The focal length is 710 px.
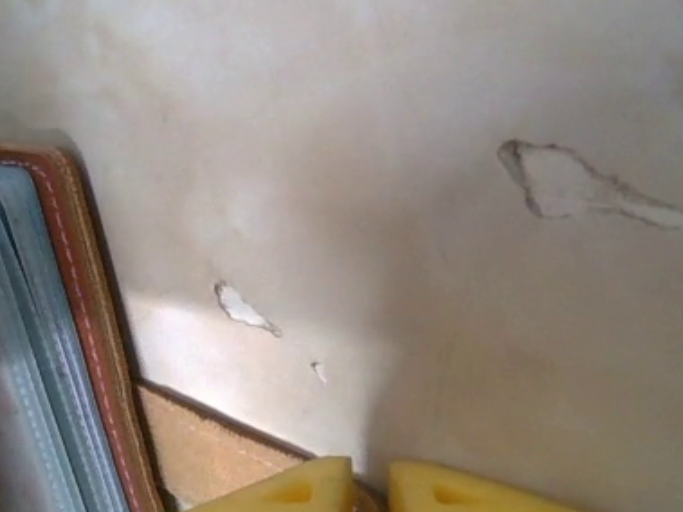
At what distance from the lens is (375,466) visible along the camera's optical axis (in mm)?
94

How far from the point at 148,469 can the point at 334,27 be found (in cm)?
9.3

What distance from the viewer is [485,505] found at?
7.6cm

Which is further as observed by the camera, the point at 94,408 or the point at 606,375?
the point at 94,408

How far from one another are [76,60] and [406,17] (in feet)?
0.187

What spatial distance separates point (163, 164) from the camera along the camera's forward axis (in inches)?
3.87

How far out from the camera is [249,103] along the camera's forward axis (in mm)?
83

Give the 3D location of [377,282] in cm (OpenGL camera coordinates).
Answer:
(0.4, -0.3, -8.1)

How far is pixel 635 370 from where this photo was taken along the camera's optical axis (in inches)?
2.56

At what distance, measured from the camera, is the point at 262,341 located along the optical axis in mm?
100

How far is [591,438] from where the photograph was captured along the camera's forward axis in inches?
2.80

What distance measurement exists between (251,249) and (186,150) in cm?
1.6

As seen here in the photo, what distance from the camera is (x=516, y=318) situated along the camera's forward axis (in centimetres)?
7.1

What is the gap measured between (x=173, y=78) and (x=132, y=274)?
37 mm

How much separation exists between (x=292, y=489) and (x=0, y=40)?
8.3 cm

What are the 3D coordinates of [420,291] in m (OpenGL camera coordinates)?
(0.009, -0.004, -0.078)

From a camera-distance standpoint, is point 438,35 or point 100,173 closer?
point 438,35

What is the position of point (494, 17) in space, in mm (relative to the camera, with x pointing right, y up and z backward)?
(13, 21, -60)

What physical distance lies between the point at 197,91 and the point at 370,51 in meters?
0.028

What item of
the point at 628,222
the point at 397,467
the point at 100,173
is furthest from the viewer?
the point at 100,173

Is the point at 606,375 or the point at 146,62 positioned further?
the point at 146,62

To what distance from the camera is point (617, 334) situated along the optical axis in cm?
6.5

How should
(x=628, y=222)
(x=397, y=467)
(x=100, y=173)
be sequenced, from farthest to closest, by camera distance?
1. (x=100, y=173)
2. (x=397, y=467)
3. (x=628, y=222)
